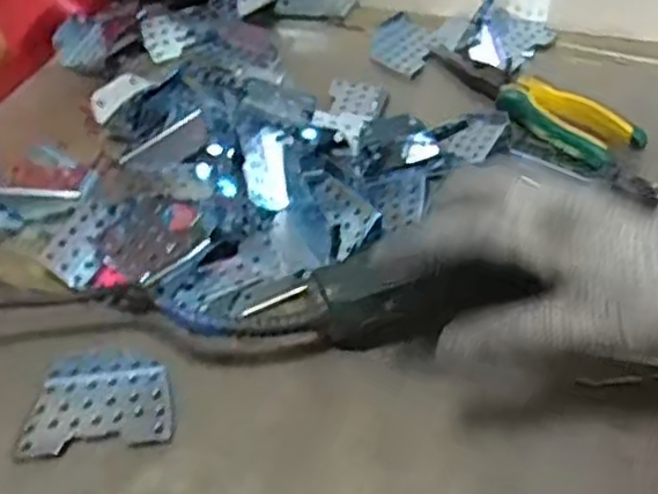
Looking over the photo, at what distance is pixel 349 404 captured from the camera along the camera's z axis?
1.287ft

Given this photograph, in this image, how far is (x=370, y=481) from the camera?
35.9cm

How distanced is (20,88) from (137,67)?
8.4 cm

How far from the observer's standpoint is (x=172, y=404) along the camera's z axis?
0.402m

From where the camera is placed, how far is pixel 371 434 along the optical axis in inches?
14.86

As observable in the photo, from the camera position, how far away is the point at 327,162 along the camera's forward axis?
1.684 ft

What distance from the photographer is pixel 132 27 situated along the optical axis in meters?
0.674

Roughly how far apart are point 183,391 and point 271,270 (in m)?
0.083

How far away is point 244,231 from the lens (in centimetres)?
48.4

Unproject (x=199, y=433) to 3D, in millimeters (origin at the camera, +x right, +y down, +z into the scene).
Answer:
(-60, 91, 392)

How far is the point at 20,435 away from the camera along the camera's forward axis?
401 millimetres

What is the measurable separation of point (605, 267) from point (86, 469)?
0.839 feet

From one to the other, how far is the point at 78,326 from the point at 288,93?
212 mm

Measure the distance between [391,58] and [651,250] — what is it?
35.2 cm

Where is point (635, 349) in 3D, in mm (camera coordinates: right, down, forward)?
(131, 44, 314)

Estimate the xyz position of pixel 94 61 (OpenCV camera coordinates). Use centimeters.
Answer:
(-17.3, -14.0, 65.6)

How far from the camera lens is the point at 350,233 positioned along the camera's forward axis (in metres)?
0.474
